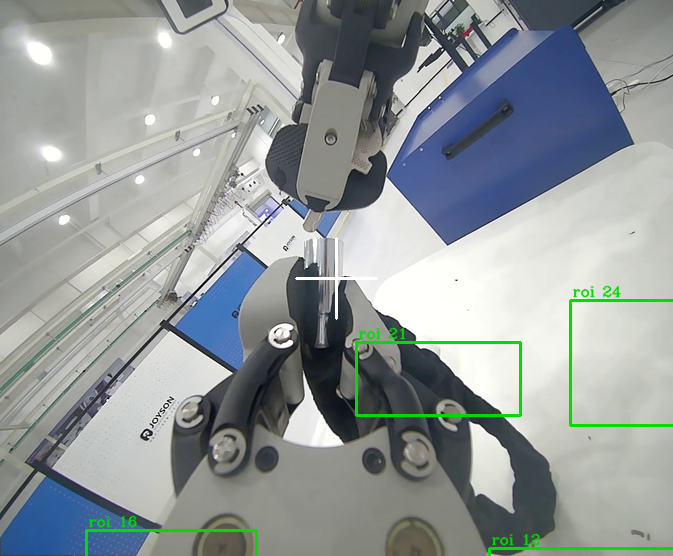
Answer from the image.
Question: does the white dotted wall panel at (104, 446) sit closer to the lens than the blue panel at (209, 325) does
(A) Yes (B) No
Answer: (A)

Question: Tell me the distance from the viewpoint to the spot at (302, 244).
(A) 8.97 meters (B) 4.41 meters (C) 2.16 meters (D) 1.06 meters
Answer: (B)

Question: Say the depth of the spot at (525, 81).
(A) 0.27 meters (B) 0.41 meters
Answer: (B)

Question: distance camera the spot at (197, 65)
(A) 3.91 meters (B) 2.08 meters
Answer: (A)

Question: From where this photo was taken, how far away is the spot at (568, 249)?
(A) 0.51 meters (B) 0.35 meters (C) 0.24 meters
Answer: (B)

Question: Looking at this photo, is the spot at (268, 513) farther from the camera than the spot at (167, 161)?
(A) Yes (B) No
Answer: (B)

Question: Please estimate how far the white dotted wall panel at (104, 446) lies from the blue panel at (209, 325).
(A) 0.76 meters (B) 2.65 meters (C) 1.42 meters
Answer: (C)

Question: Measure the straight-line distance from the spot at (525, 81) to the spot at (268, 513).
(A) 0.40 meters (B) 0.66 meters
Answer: (B)

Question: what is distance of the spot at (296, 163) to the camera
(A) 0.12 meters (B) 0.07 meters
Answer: (A)

